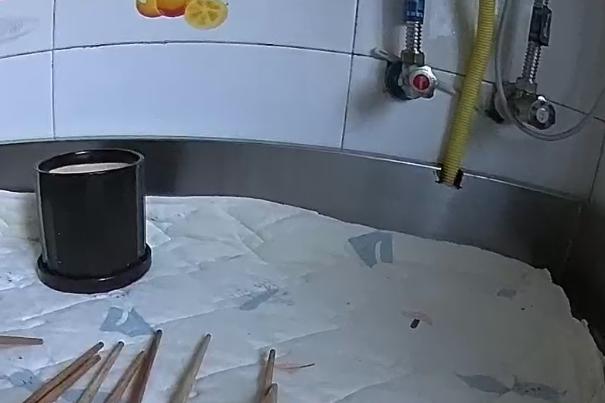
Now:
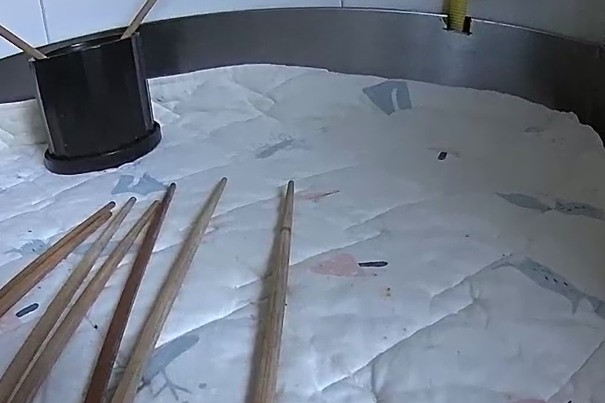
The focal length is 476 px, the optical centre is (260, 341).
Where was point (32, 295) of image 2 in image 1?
out of view
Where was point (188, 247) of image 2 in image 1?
out of view
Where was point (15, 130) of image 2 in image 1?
[10, 219]
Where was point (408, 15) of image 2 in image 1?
[404, 165]
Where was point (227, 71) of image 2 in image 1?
[221, 201]
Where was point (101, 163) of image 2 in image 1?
[92, 287]
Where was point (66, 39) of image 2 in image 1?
[71, 139]
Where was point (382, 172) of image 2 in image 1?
[356, 341]
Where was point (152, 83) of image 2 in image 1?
[148, 203]
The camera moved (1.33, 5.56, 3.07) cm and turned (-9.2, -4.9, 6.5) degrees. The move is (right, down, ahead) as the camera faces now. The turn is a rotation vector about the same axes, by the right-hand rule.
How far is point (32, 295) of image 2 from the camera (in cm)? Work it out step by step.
Match in image 1: out of view, so can't triangulate
Estimated depth ≈ 24.1 cm
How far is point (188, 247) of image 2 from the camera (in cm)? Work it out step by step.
Match in image 1: out of view, so can't triangulate
Estimated depth ≈ 25.7 cm
